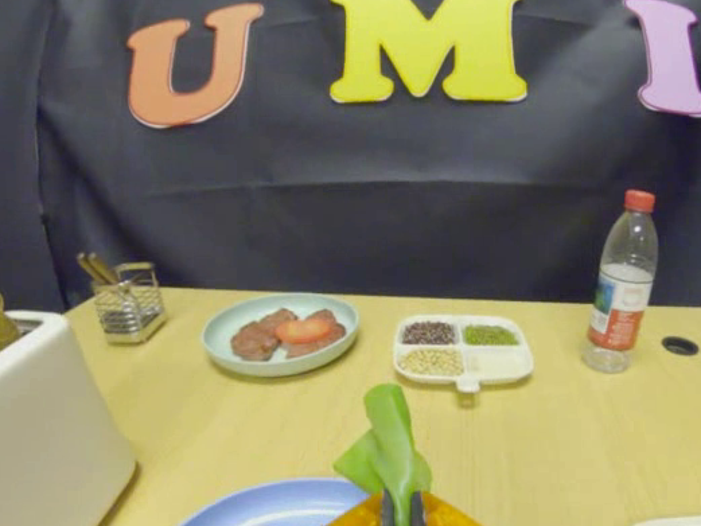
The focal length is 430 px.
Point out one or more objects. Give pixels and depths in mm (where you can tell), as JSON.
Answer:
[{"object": "pale green plate", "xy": [281, 334], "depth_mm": 540}, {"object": "clear bottle", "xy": [622, 287]}, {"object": "white divided dish", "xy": [463, 350], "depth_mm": 488}, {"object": "wooden table", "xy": [624, 448], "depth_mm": 297}, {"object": "small wire basket", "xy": [129, 300]}]

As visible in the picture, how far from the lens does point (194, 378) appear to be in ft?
1.59

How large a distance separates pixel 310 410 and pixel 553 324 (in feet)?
1.24

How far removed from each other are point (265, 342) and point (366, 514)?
43.2 cm

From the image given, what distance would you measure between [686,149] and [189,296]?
1013 mm

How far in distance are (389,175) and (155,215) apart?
0.50 metres

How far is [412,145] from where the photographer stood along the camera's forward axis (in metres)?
0.75

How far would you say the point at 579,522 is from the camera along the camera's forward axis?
22.8cm

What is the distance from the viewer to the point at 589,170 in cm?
68.9

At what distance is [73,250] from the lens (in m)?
0.90

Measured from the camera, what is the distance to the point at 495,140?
0.72m

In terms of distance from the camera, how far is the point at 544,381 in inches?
16.85

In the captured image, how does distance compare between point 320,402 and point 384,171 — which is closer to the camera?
point 320,402

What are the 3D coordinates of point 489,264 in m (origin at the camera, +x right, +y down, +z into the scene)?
(0.256, 0.000, 0.778)

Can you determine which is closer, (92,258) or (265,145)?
(92,258)

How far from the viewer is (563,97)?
0.67 meters

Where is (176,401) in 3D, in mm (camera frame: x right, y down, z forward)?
(-200, 169, 435)

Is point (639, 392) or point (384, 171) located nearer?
point (639, 392)
